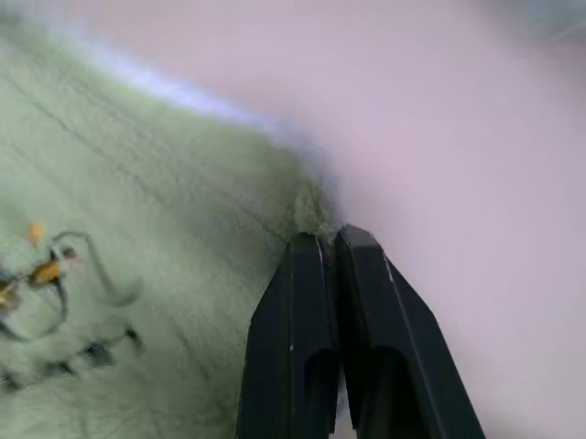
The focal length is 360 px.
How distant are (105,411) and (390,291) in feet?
0.233

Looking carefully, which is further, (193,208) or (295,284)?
(193,208)

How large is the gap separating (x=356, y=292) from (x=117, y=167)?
82 mm

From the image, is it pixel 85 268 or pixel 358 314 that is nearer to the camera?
pixel 358 314

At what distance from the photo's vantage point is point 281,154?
0.349 ft

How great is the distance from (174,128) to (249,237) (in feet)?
0.137

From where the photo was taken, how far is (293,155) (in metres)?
0.106

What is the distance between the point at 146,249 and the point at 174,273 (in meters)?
0.012

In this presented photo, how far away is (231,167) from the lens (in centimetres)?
10.5

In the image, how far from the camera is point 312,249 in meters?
0.080

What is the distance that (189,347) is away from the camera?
0.088 meters

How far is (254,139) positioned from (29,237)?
0.236 feet

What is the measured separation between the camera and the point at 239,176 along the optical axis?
10.4 centimetres

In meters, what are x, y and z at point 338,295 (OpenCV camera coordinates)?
(0.010, 0.016, 0.075)

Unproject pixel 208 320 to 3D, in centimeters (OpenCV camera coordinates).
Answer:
(-2.0, 2.6, 9.1)

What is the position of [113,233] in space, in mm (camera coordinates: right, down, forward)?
(-51, 4, 104)

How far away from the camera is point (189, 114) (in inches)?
4.36

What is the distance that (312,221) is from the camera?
3.73 inches

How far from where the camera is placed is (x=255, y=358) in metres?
0.060

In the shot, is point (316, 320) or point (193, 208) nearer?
point (316, 320)
